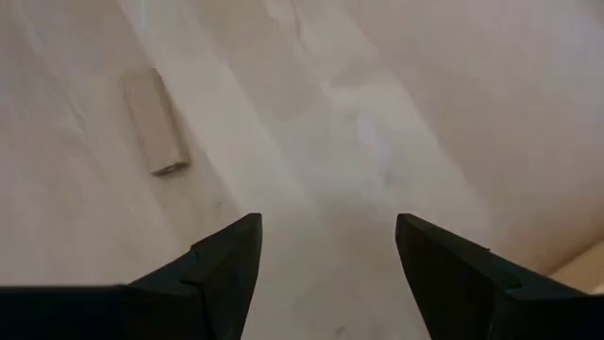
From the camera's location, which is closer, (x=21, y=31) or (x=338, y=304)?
(x=338, y=304)

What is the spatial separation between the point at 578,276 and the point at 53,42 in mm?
384

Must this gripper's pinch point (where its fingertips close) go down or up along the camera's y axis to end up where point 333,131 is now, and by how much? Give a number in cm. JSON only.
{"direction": "up", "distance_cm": 4.6}

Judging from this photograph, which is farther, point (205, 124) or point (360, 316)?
point (205, 124)

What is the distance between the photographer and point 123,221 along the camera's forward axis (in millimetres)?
214

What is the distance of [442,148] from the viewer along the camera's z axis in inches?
7.98

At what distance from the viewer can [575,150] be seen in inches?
7.69

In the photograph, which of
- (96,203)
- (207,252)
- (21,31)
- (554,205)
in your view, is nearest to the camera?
(207,252)

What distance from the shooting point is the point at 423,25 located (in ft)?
0.70

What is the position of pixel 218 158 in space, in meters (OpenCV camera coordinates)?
(-0.060, -0.010, 0.214)

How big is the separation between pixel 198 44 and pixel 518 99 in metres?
0.23

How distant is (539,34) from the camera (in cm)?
20.7

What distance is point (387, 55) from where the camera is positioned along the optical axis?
21.3 cm

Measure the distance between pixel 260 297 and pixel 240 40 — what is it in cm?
18.1

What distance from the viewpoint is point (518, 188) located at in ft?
0.64

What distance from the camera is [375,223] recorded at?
0.20 m

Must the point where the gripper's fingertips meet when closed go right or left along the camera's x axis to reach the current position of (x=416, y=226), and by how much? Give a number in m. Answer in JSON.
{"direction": "right", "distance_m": 0.023}

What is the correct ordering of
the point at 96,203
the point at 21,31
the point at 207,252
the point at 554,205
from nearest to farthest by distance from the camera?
the point at 207,252 → the point at 554,205 → the point at 96,203 → the point at 21,31

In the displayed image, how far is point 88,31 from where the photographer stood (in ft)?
0.77

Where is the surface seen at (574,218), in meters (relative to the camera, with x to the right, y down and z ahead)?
(0.170, 0.029, 0.190)

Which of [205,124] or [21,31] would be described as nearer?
[205,124]

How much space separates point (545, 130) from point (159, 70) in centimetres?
27.2

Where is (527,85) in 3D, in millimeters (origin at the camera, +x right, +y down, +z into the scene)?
(150, -58, 203)

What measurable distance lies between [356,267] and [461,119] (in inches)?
4.76

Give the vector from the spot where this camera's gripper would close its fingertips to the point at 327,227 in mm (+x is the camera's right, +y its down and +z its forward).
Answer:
(5, 18, 93)

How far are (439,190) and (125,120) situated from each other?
227 mm

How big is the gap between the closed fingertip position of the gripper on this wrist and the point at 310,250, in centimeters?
9.8
